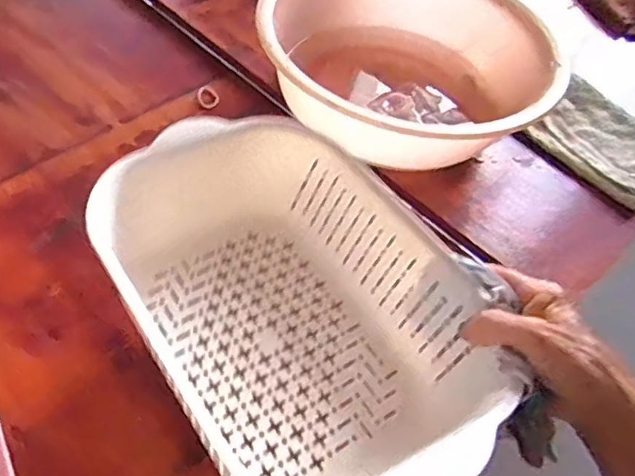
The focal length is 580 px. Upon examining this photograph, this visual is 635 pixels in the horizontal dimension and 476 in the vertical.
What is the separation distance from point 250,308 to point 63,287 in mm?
180

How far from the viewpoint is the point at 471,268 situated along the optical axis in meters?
0.434

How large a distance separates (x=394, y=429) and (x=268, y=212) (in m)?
0.208

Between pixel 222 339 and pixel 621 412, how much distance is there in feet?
0.870

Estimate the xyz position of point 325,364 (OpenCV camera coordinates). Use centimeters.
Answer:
(0.4, 9.9, 47.1)

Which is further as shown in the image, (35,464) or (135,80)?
(135,80)

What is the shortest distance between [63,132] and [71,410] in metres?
0.330

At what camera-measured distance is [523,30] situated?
69.5 centimetres

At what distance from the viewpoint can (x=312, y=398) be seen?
0.450m

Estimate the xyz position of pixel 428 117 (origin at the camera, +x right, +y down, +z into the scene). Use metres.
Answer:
(0.122, -0.137, 0.678)

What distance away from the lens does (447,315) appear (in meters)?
0.448

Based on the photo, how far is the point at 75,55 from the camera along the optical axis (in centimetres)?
70.9

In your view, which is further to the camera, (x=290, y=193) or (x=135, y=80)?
(x=135, y=80)

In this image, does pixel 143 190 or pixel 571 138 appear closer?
pixel 143 190

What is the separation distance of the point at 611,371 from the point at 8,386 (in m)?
0.431

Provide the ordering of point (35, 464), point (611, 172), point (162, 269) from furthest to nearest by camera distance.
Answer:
point (611, 172), point (162, 269), point (35, 464)

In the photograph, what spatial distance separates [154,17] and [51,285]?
17.04 inches

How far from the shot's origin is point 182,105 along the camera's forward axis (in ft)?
2.242

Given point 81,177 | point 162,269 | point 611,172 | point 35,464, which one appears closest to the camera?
point 35,464

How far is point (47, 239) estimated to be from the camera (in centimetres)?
54.0

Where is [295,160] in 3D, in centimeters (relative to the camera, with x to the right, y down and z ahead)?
(-2.1, -6.8, 50.7)

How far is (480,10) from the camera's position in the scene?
715mm

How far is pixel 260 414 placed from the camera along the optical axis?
430 mm
